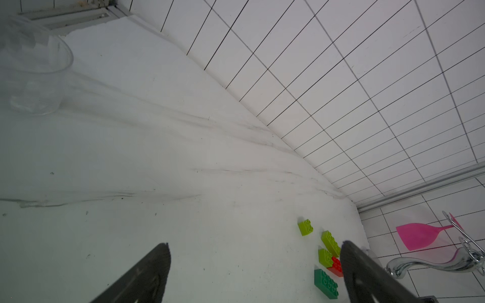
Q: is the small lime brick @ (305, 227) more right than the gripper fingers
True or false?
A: True
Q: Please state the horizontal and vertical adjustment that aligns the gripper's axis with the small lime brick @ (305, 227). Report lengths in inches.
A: Right by 5.8 inches and down by 11.3 inches
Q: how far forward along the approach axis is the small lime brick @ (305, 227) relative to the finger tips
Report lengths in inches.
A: Roughly 10.2 inches
